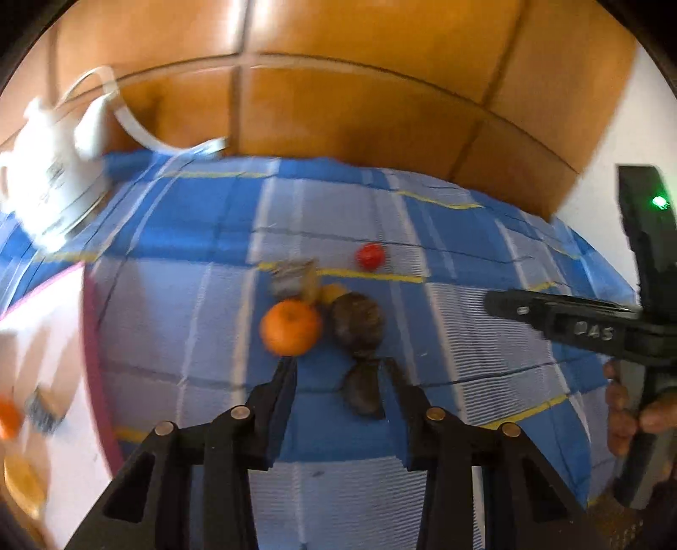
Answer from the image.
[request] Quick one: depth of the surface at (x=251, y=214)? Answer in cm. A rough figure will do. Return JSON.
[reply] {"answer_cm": 26}
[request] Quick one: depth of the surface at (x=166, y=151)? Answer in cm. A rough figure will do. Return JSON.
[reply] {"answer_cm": 25}
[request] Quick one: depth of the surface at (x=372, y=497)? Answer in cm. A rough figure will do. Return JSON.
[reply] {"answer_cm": 13}
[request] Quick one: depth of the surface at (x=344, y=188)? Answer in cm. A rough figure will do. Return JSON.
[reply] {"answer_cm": 32}
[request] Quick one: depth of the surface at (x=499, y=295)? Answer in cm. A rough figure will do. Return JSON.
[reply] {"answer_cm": 16}
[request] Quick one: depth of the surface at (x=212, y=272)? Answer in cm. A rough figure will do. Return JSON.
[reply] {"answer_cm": 21}
